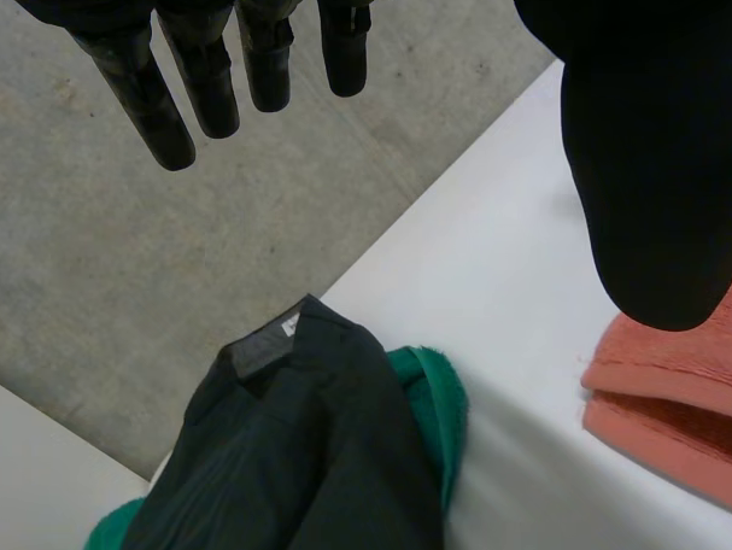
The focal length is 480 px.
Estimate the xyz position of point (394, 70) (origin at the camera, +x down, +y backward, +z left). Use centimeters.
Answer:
(-29.4, -67.9, -4.2)

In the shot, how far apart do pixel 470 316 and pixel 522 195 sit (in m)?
0.17

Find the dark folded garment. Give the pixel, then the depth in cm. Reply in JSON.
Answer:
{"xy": [288, 466], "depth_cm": 30.5}

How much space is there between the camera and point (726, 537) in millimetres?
184

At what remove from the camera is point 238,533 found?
0.899 feet

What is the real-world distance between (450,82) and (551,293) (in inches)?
18.52

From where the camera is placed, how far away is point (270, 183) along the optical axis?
65.3 centimetres

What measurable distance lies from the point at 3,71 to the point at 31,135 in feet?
0.24

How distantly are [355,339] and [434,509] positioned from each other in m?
0.20

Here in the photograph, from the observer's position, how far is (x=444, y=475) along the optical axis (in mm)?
280

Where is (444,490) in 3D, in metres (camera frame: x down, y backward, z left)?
(0.125, -0.275, -0.046)

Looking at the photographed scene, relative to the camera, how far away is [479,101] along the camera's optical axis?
0.73 meters

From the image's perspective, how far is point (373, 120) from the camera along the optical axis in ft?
2.24

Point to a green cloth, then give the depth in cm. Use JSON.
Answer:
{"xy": [438, 404], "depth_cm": 31.2}

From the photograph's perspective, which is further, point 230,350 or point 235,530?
point 230,350

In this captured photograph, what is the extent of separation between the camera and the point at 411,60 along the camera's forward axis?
685 mm

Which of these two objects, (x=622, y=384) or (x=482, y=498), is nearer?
(x=622, y=384)

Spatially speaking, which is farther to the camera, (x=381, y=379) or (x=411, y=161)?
(x=411, y=161)

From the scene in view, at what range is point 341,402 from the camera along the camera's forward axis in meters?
0.37
